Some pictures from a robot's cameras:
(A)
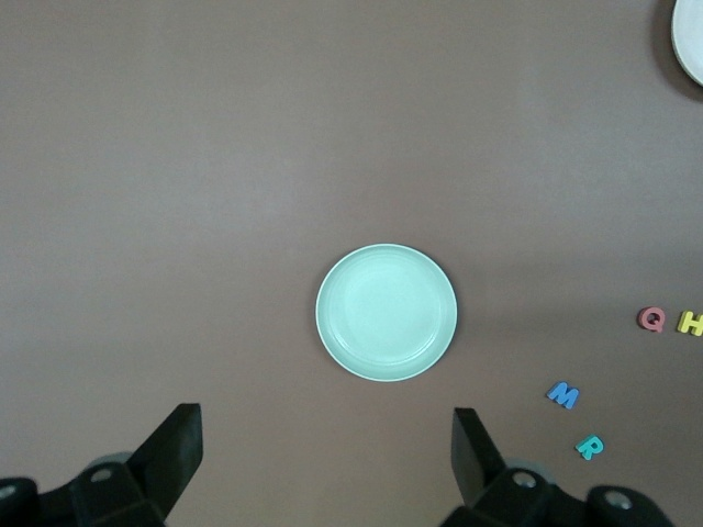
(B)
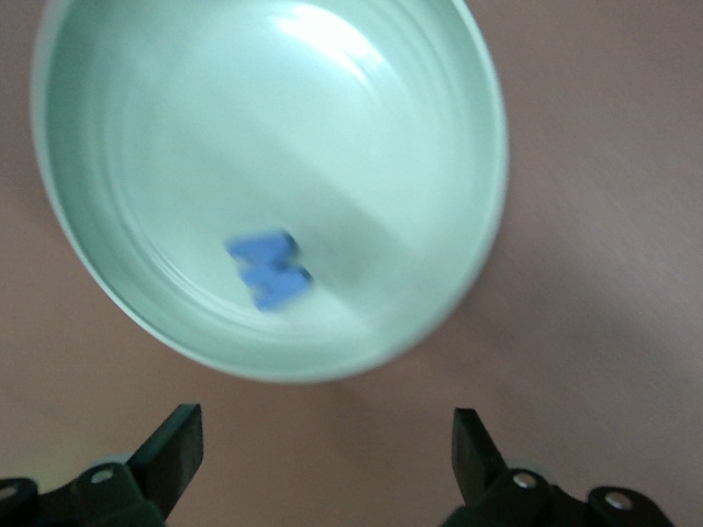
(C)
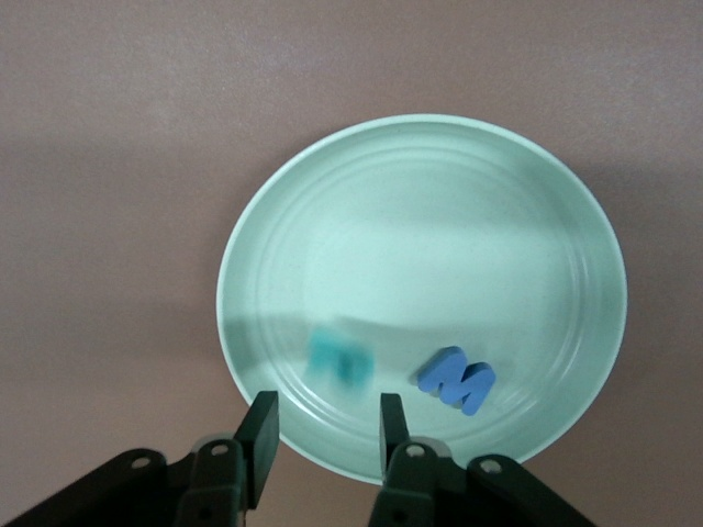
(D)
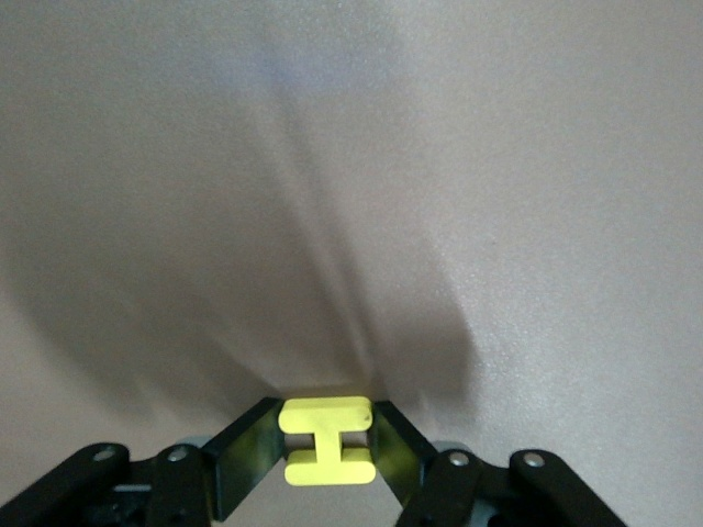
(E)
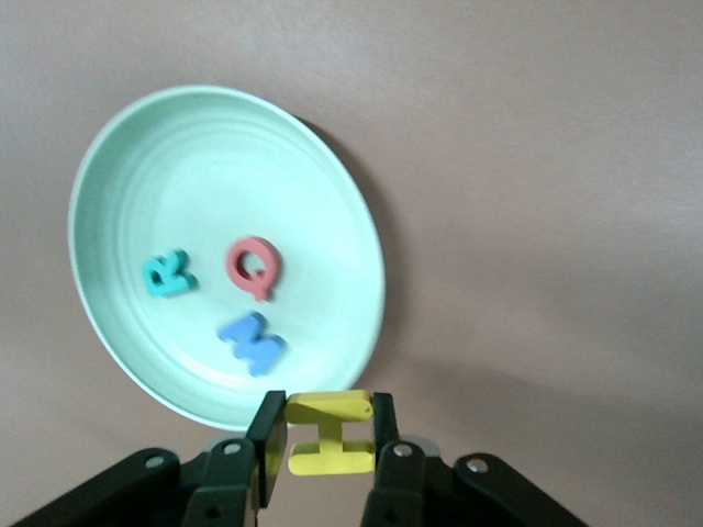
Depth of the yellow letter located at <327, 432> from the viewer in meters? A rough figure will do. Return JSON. {"answer_m": 0.14}
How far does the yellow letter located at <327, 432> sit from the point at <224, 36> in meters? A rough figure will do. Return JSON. {"answer_m": 0.21}
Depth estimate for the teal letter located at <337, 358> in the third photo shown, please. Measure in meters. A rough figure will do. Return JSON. {"answer_m": 0.24}
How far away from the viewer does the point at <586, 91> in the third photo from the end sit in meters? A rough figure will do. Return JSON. {"answer_m": 0.20}
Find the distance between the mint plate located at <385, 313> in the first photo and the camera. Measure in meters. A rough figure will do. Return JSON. {"answer_m": 0.62}
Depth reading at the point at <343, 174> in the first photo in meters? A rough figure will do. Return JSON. {"answer_m": 0.61}
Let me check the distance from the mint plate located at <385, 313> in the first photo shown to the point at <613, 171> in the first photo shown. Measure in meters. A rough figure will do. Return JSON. {"answer_m": 0.38}
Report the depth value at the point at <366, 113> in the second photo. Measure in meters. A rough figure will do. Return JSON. {"answer_m": 0.18}
